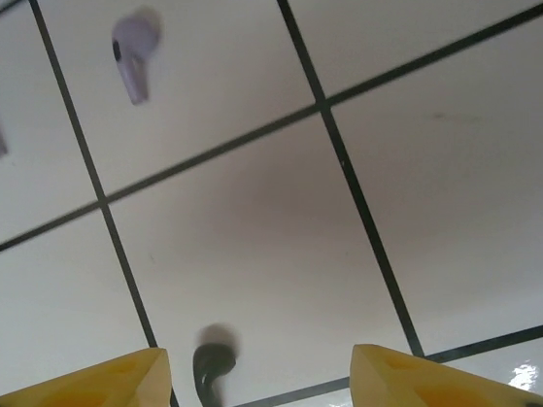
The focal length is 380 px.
the lilac earbud near x=131, y=52 position wrt fingertips = 5.0 cm left, then 6.6 cm up, then 9.6 cm forward.
the black earbud near x=213, y=370 forward distance from tips along the gripper's pointing direction = 4.0 cm.
the black earbud near x=213, y=370 lateral offset from jaws = 1.7 cm left.
hand-cam up/down offset from the tool axis to the black earbud near x=213, y=370 = 4.5 cm down.
